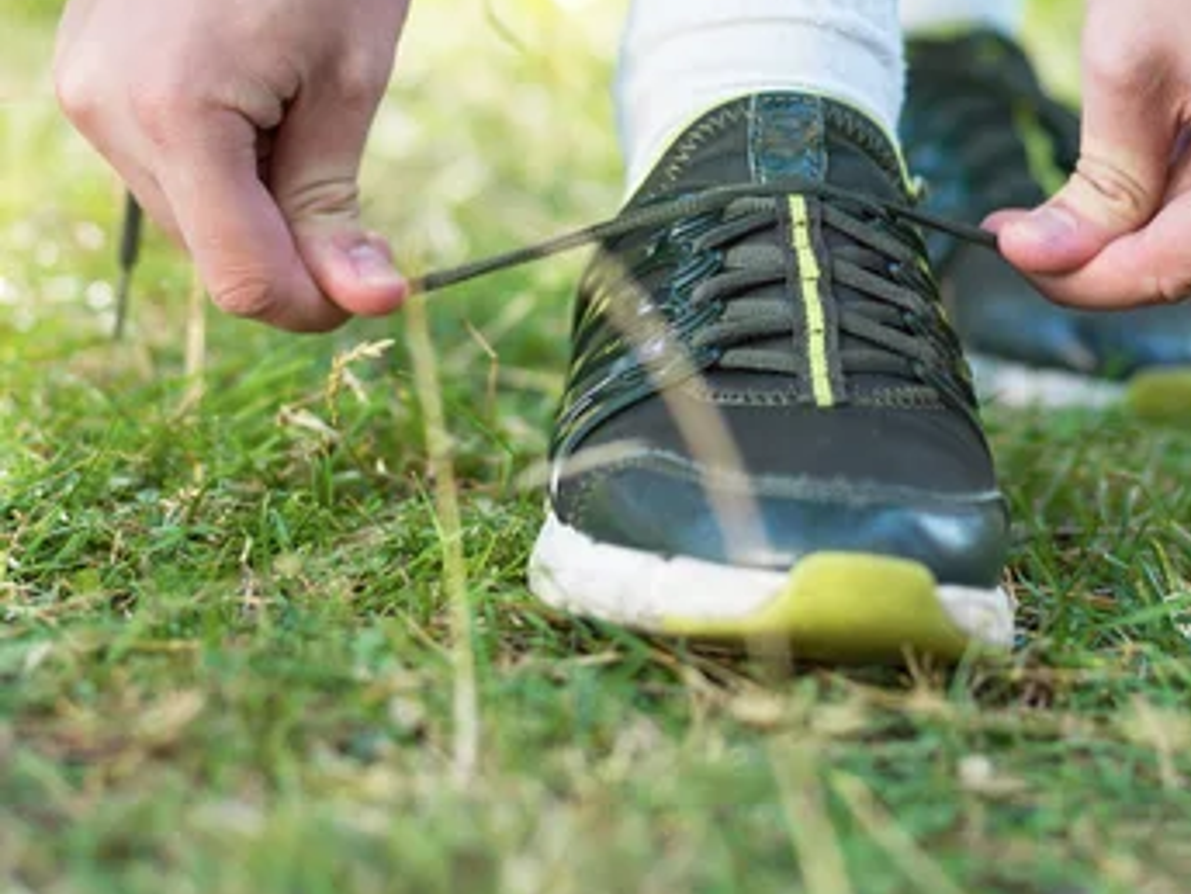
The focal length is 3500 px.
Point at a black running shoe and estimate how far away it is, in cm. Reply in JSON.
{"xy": [773, 407], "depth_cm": 76.6}
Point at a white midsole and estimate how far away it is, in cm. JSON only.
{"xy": [704, 587], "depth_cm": 73.3}
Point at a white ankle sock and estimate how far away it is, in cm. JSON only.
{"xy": [759, 8], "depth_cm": 83.6}
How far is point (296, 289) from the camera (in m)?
0.80
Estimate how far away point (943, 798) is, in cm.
69.3
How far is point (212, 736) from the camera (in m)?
0.70
